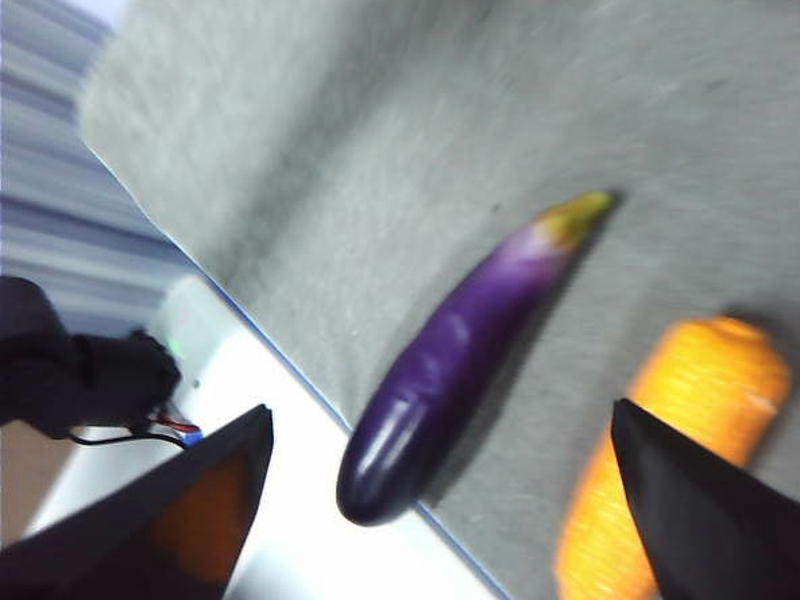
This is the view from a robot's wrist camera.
(1) Closer to the jaws, the corn cob or is it the eggplant?
Solution: the corn cob
